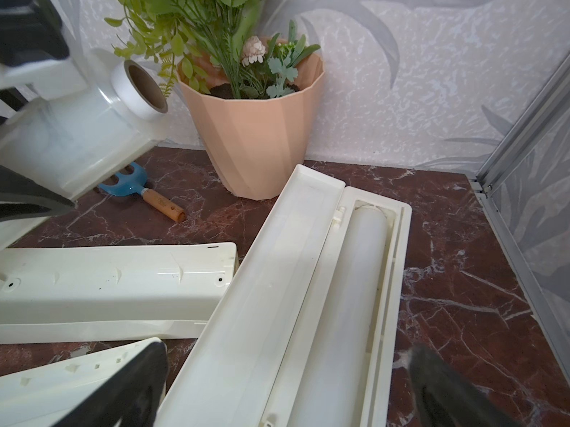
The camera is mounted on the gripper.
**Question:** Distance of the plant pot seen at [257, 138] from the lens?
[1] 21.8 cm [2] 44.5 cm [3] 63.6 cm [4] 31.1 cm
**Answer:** [4] 31.1 cm

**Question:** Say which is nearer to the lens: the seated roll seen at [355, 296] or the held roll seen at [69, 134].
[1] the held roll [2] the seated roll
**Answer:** [1] the held roll

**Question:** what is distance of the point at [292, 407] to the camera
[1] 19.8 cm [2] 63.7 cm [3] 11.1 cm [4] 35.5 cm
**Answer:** [1] 19.8 cm

